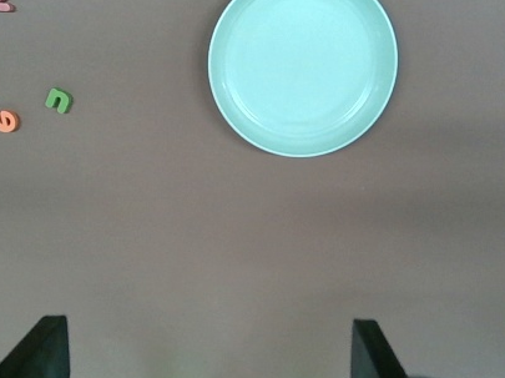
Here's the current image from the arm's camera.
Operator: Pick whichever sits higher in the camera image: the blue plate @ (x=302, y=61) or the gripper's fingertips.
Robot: In the camera image, the blue plate @ (x=302, y=61) appears higher than the gripper's fingertips.
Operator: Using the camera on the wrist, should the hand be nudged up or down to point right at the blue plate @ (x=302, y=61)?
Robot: Shift up.
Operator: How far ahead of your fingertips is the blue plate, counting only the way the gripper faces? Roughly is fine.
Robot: 38 cm.
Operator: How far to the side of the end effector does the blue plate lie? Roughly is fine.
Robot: 8 cm to the right.
